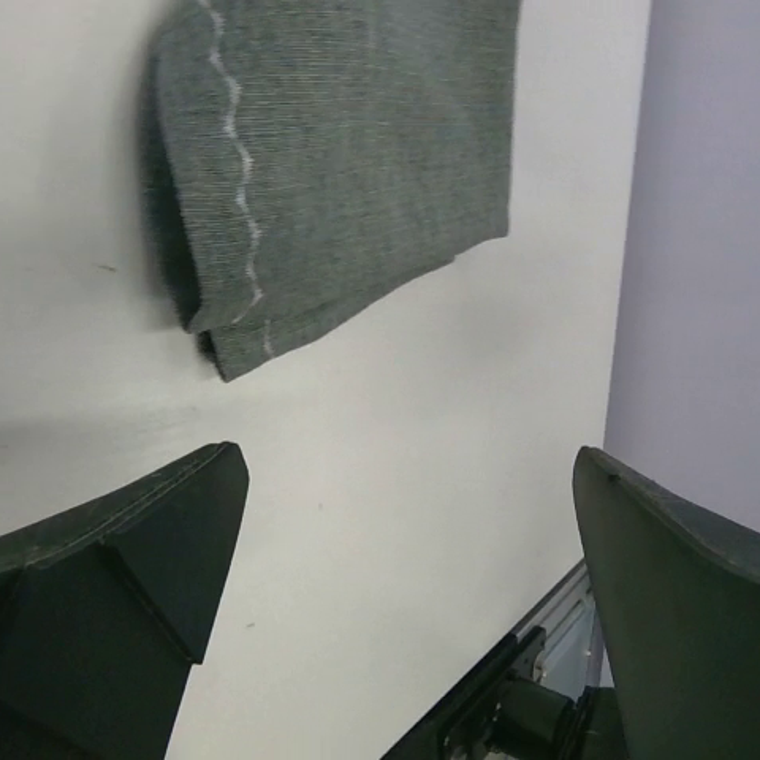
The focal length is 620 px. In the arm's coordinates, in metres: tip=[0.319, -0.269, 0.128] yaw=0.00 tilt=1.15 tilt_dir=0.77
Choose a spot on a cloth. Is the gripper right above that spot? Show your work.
Cloth: at (336, 130)
Spot straight below the gripper: (114, 394)
Error right in the image ≈ 0.068 m
Error up in the image ≈ 0.091 m
Image right, in the arm's axes = (cos(yaw), sin(yaw)) = (cos(0.00), sin(0.00)) = (1.000, 0.000)
Image up, in the arm's axes = (-sin(yaw), cos(yaw)) = (0.000, 1.000)
Move = error right × image right + error up × image up = 0.068 × (1.000, 0.000) + 0.091 × (0.000, 1.000) = (0.068, 0.091) m
Goal = tip + move = (0.319, -0.269) + (0.068, 0.091) = (0.387, -0.178) m
Length of the move = √(0.068² + 0.091²) = 0.114 m
Lined up (within 0.02 m)? 0.114 ≥ 0.02, so no
